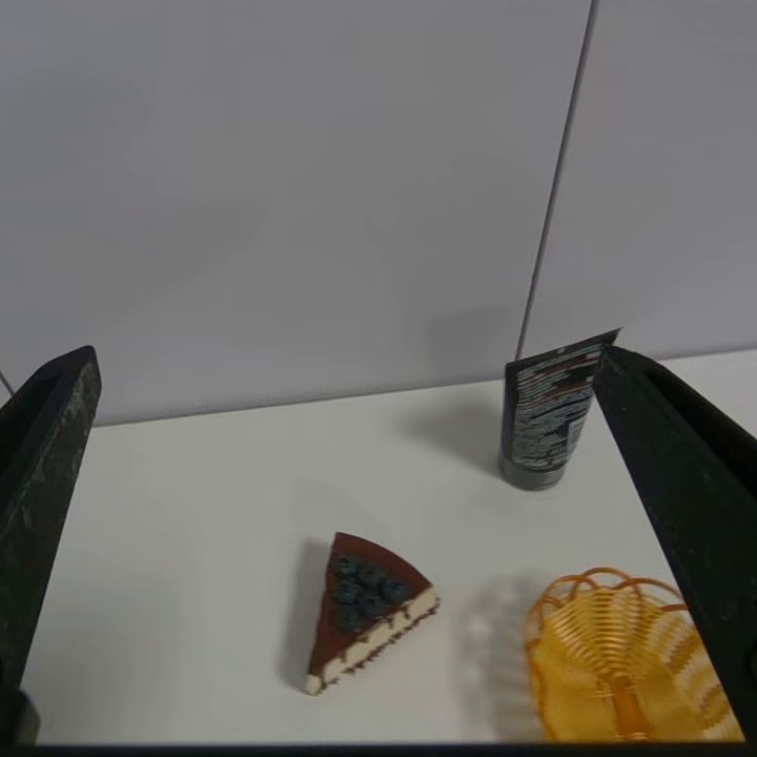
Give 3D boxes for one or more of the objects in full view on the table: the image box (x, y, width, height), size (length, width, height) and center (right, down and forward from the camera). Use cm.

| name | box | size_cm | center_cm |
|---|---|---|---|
| black tube container | [499, 329, 119, 161] | [7.0, 3.3, 11.7] | [11.7, 3.4, 47.2] |

